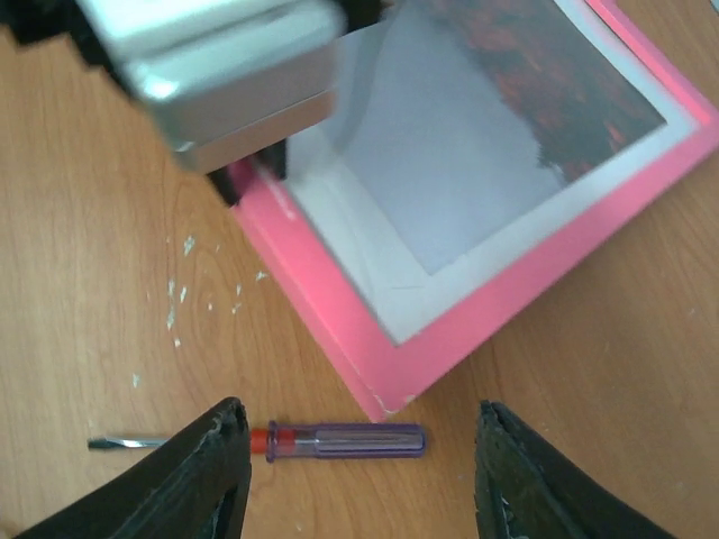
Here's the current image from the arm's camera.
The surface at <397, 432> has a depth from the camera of 0.269 metres.
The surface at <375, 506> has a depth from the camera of 0.266 metres.
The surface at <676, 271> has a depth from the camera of 0.356 metres.
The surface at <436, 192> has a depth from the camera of 0.253 metres.
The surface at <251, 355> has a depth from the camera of 0.283 metres.
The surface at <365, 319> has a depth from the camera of 0.194 metres.
